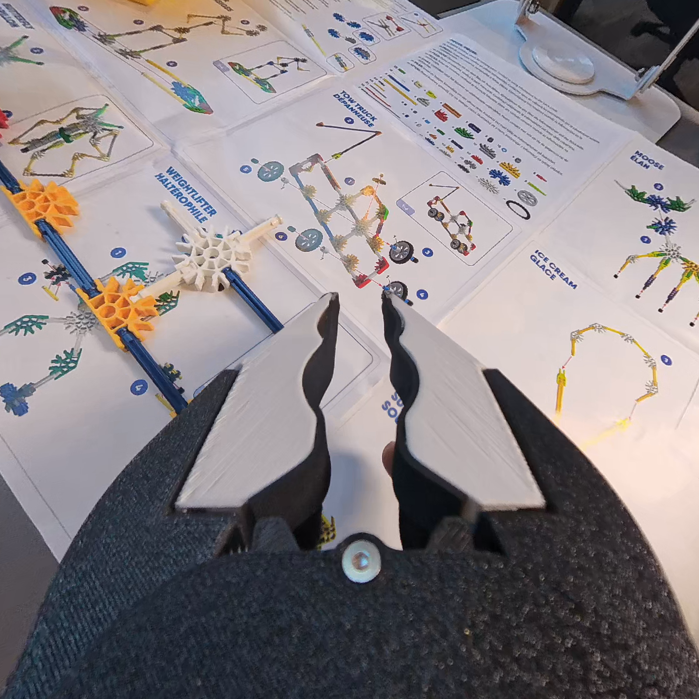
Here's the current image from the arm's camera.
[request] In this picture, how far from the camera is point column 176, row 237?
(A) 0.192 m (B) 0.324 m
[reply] A
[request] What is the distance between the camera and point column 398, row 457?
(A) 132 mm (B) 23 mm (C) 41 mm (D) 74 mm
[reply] D
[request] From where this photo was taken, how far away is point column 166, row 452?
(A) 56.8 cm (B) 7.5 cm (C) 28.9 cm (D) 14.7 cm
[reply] B
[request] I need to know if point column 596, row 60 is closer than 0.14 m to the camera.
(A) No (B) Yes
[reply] A
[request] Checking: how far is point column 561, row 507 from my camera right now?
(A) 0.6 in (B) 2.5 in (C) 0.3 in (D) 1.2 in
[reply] B
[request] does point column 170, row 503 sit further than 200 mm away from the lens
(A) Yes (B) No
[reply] B
